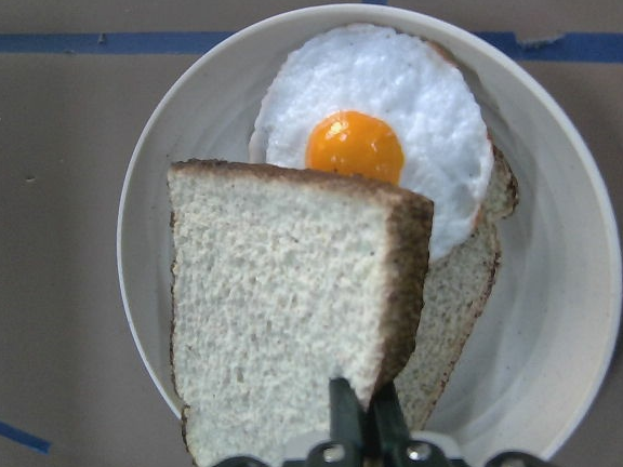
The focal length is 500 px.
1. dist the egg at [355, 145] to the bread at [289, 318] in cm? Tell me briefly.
Roughly 6.3 cm in a straight line.
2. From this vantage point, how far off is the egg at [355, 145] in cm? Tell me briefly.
Estimated at 17.2 cm.
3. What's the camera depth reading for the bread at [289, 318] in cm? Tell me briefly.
Somewhere near 17.0 cm.
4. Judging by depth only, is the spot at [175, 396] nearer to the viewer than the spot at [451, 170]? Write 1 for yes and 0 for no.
0
